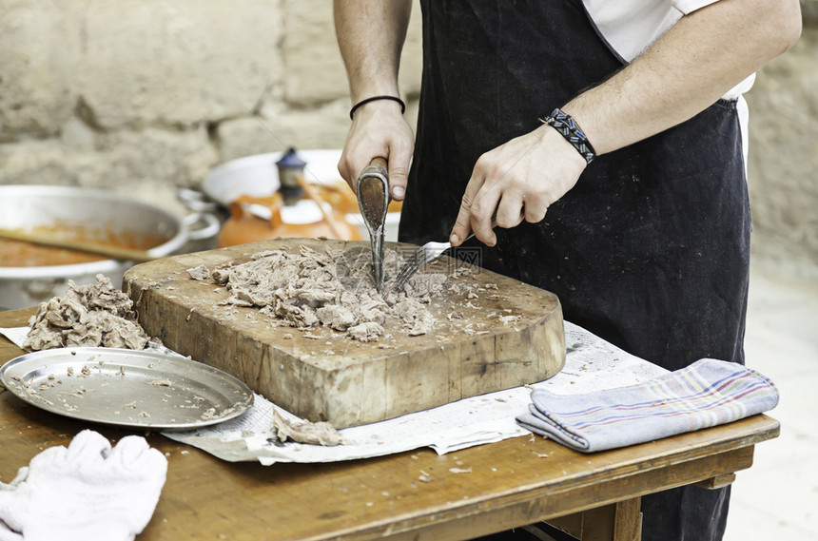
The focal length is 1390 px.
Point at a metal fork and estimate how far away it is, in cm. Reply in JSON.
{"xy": [421, 260], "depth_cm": 147.4}
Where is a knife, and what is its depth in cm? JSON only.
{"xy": [375, 210], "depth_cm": 146.3}
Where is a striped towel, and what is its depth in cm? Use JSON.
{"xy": [652, 406], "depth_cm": 129.4}
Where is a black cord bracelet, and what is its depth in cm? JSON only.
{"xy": [377, 98], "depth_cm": 165.6}
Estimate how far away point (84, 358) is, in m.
1.350
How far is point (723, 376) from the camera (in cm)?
134.5
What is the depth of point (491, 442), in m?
1.251
